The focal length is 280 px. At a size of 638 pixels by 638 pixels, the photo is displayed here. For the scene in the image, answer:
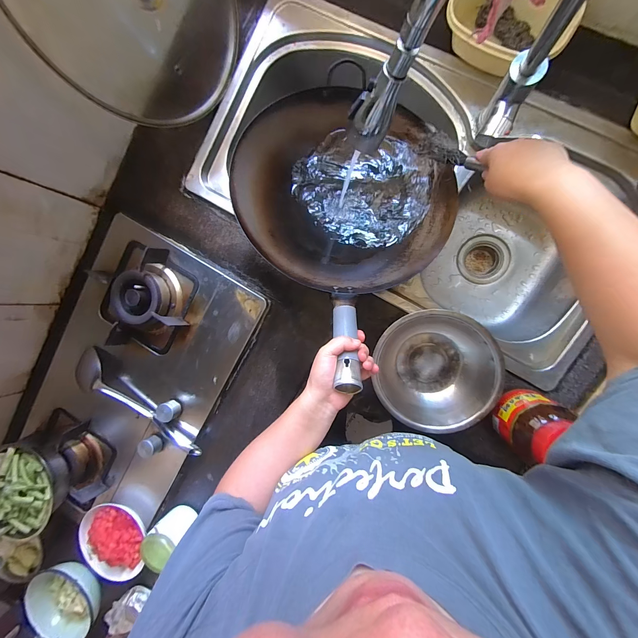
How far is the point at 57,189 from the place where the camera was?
1.766 ft

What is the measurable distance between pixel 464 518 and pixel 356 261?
1.378 ft

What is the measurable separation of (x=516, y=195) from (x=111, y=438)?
0.905m

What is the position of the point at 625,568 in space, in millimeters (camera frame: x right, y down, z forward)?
(175, 142, 158)

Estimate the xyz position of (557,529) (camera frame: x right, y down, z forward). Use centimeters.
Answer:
(17.0, 15.0, 19.8)

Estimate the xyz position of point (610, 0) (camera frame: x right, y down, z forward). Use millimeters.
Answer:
(437, -477, 416)

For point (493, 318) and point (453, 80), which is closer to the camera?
point (453, 80)

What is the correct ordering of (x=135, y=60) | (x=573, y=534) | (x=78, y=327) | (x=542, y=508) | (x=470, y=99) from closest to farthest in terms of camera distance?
(x=573, y=534) < (x=542, y=508) < (x=470, y=99) < (x=135, y=60) < (x=78, y=327)

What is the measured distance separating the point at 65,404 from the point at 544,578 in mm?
912

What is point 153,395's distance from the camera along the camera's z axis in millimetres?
620

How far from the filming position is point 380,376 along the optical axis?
1.676ft

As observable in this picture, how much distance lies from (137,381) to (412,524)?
0.627 metres

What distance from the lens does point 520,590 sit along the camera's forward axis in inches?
6.84

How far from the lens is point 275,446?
1.161 ft

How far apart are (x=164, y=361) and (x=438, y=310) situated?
573 millimetres

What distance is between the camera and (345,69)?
0.496 meters

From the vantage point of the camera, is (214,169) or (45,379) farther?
(45,379)

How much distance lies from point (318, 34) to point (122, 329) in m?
0.712

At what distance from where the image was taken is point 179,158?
58.2 centimetres

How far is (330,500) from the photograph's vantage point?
10.92 inches

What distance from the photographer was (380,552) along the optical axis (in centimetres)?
22.3

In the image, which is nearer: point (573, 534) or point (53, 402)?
point (573, 534)

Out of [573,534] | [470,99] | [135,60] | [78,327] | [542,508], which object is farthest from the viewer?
[78,327]
